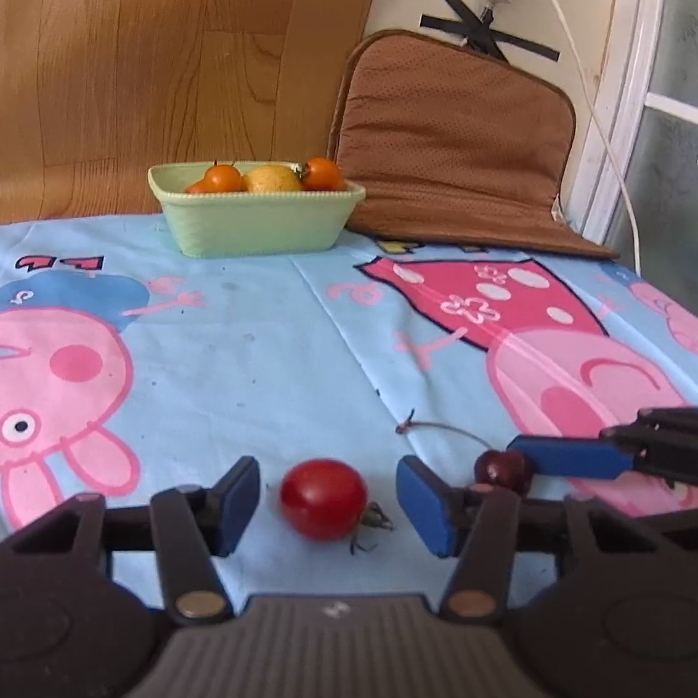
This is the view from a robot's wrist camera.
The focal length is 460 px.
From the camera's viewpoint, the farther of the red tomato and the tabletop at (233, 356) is the tabletop.
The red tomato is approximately 3 cm in width.
